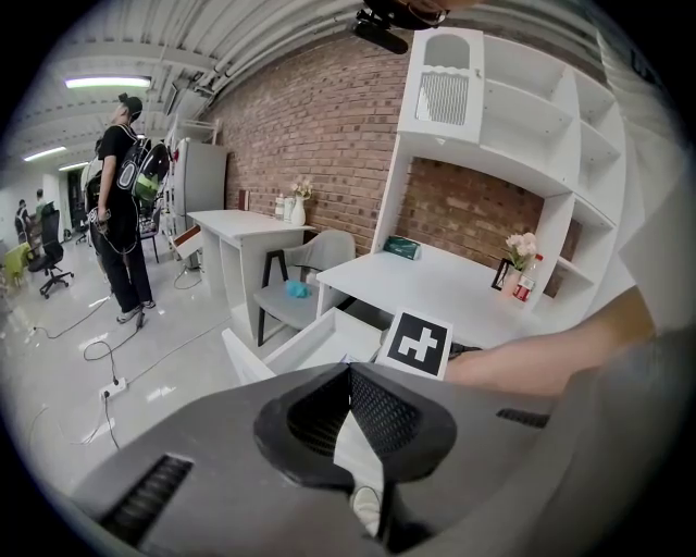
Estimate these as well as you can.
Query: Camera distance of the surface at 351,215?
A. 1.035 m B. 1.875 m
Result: A
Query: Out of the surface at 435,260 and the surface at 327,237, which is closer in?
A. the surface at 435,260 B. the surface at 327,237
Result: A
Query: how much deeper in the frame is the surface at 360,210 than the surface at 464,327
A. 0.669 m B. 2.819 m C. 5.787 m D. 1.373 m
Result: A
